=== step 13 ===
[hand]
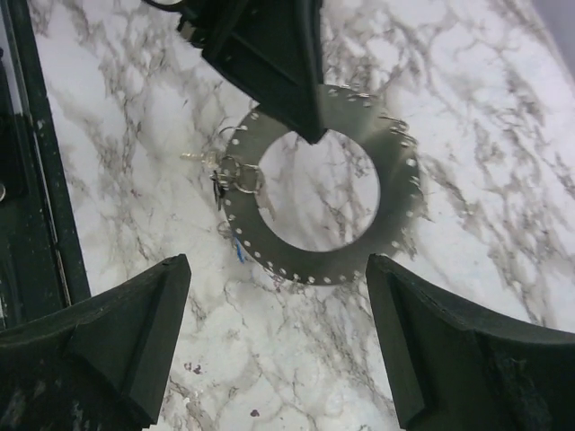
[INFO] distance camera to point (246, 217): 24.8 cm.
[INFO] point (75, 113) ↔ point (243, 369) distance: 38.2 cm.
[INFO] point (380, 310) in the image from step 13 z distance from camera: 13.1 cm.
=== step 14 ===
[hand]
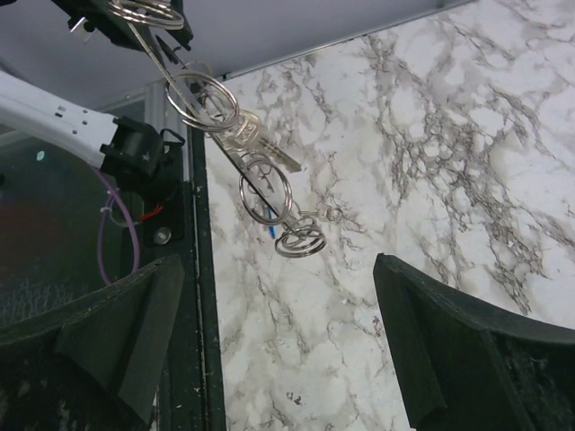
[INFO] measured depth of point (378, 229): 49.4 cm.
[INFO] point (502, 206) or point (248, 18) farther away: Point (248, 18).
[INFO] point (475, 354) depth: 6.7 cm.
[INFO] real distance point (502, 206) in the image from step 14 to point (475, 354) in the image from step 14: 47.4 cm.
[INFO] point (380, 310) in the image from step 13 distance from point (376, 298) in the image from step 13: 0.8 cm.
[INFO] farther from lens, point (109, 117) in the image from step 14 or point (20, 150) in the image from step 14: Point (20, 150) in the image from step 14.
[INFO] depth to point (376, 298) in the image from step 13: 13.8 cm.
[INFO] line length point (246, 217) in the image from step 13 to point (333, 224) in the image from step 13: 20.9 cm.
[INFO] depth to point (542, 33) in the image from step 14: 57.8 cm.
